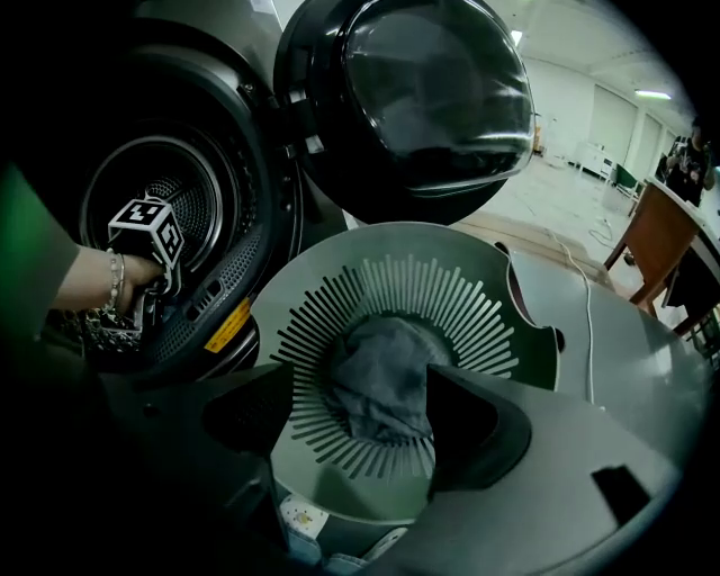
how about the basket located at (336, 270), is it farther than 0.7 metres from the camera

no

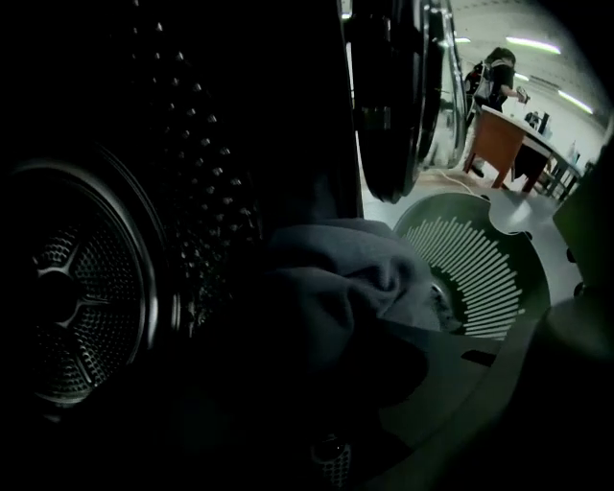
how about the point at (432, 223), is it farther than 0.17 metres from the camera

yes

